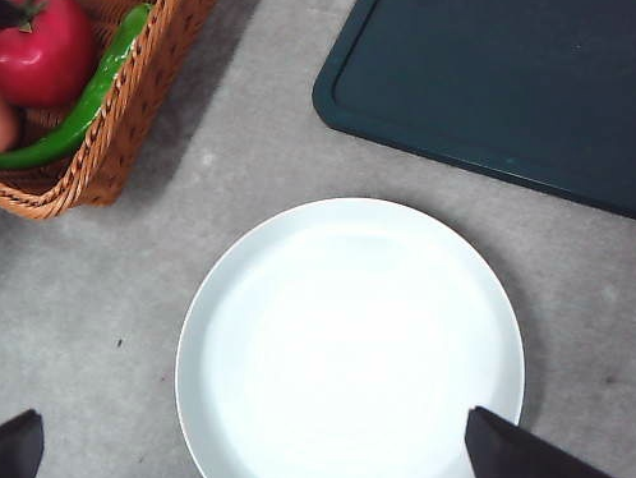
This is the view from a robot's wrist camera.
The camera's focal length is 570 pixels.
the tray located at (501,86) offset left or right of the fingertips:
right 13.5 centimetres
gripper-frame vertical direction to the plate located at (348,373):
down
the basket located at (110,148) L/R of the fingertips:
left
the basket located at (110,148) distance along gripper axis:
28.1 centimetres
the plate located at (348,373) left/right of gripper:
right
